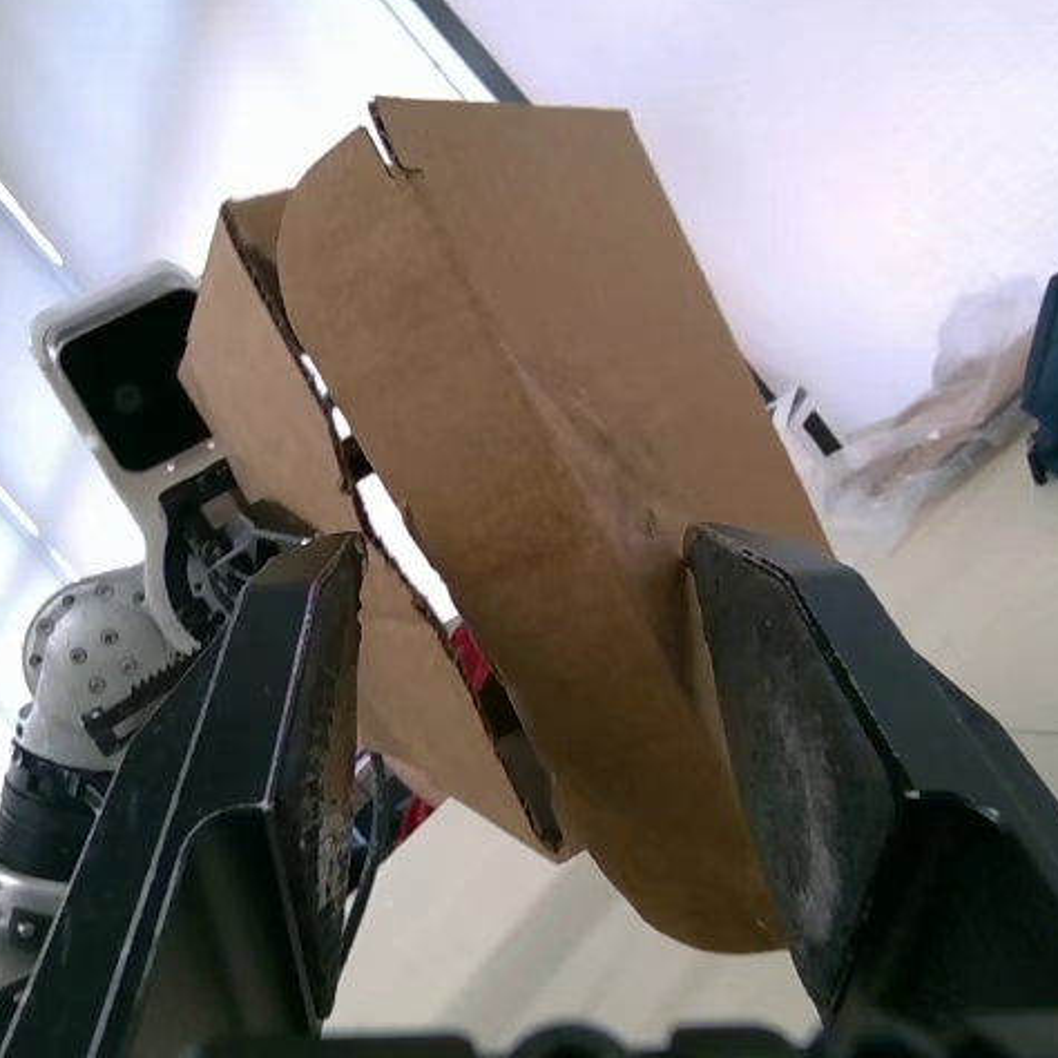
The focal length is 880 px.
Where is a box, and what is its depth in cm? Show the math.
Location: (492, 289)
Edge pixels: (352, 135), (737, 948)
Apparent size = sqrt((737 - 352)**2 + (948 - 135)**2) = 900 px
Physical size ~ 9.9 cm
Depth = focal length * physical size / apparent size = 880 * 9.9 / 900 = 9.7 cm
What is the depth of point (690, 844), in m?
0.096
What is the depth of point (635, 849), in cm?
10.1
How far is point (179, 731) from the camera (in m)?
0.065
